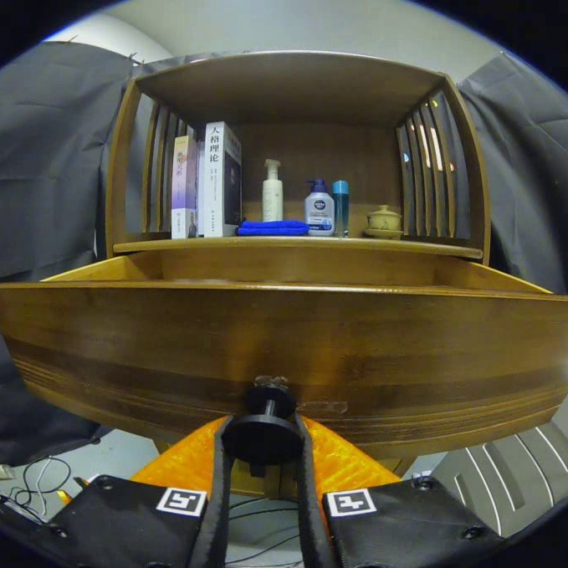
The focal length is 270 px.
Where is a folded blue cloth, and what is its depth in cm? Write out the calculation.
Location: (273, 226)
Edge pixels: (237, 228), (309, 228)
Apparent size = 309 - 237 = 72 px
Physical size ≈ 13.6 cm
Depth = focal length × physical size / apparent size = 270 × 13.6 / 72 = 51.0 cm
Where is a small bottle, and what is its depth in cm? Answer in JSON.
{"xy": [319, 209], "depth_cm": 51.2}
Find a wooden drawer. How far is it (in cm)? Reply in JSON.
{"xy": [298, 343], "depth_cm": 13.2}
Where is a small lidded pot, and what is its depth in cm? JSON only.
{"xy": [383, 222], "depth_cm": 50.9}
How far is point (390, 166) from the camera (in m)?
0.557
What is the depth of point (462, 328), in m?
0.120
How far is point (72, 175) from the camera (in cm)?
64.5
